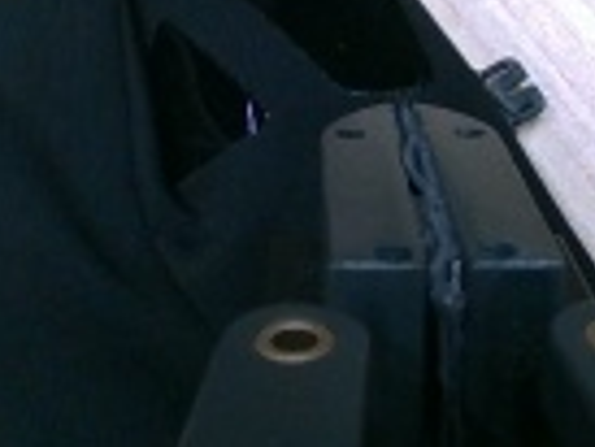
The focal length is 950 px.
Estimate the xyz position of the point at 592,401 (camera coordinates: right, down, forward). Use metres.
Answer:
(0.020, 0.012, 0.065)

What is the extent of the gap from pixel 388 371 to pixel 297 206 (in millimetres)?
57

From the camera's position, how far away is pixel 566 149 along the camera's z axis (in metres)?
0.16

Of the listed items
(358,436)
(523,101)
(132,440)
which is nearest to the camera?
(358,436)

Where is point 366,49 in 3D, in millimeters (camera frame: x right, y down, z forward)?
(11, -28, 151)

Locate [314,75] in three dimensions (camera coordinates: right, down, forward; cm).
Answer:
(0.3, -2.3, 14.7)

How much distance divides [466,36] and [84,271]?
3.03 inches

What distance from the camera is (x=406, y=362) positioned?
0.08 meters

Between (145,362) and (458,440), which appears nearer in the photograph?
(458,440)

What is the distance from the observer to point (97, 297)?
0.472ft

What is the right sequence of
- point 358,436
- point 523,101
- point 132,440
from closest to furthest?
point 358,436 → point 132,440 → point 523,101

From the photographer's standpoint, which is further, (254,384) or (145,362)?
(145,362)

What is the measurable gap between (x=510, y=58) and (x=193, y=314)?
71 millimetres

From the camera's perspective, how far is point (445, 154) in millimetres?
95

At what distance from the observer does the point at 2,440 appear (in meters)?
0.14

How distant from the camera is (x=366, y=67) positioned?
14.9 centimetres

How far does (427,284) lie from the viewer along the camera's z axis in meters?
0.08

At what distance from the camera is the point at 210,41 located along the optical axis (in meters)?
0.15

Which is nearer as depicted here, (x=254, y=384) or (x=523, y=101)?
(x=254, y=384)

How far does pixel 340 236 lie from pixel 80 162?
79mm

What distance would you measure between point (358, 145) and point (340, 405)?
1.63 inches

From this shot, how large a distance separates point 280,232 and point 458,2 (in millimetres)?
64

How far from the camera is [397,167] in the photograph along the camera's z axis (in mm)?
94
